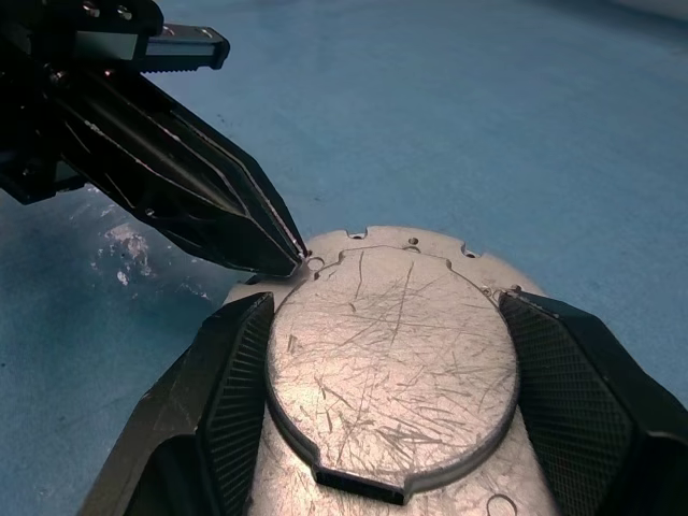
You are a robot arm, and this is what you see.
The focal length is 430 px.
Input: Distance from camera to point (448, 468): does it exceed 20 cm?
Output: no
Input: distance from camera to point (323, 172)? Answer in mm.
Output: 213 mm
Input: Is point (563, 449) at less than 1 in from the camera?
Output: no
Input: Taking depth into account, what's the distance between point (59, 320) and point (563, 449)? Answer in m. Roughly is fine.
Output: 0.16 m
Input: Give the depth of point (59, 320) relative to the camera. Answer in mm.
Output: 149 mm
